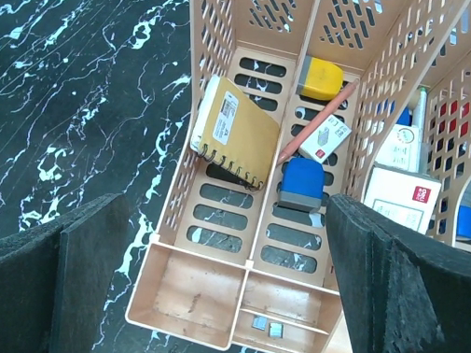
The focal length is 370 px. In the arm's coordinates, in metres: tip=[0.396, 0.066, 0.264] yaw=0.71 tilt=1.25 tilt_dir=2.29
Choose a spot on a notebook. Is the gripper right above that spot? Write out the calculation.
Notebook: at (235, 130)
Going straight down, the gripper lands at: (231, 261)
Offset right in the image ≈ 0.005 m
Offset up in the image ≈ 0.117 m
Image right, in the arm's axes = (cos(yaw), sin(yaw)) = (cos(0.71), sin(0.71)) = (0.758, 0.652)
Image up, in the arm's axes = (-sin(yaw), cos(yaw)) = (-0.652, 0.758)
Move = offset right × image right + offset up × image up = 0.005 × (0.758, 0.652) + 0.117 × (-0.652, 0.758) = (-0.072, 0.092) m
New position = tip + move = (0.396, 0.066) + (-0.072, 0.092) = (0.324, 0.158) m
Length of the move = √((-0.072)² + 0.092²) = 0.117 m
Lined up (within 0.02 m)? 0.117 ≥ 0.02, so no
